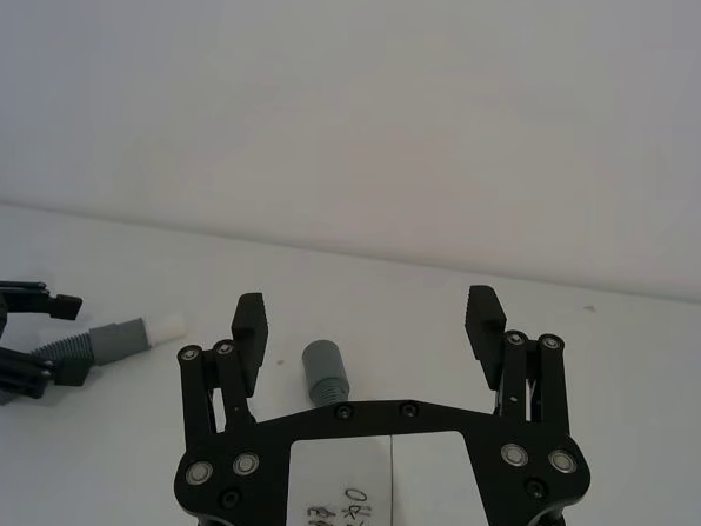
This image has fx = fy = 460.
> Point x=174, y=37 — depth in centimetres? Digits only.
38.8
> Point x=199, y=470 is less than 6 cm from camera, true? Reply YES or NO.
NO.
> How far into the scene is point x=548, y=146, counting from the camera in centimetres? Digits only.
37.4
